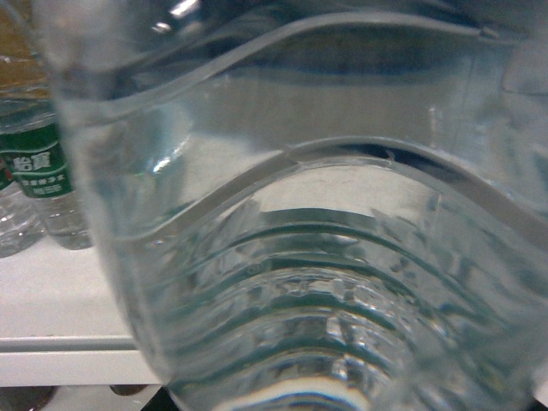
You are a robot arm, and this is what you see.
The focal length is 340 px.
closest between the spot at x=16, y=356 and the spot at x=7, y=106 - the spot at x=7, y=106
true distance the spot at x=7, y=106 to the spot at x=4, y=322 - 0.160 metres
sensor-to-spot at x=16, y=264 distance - 0.300 metres
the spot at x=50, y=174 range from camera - 0.257 metres
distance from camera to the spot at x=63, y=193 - 0.271 metres
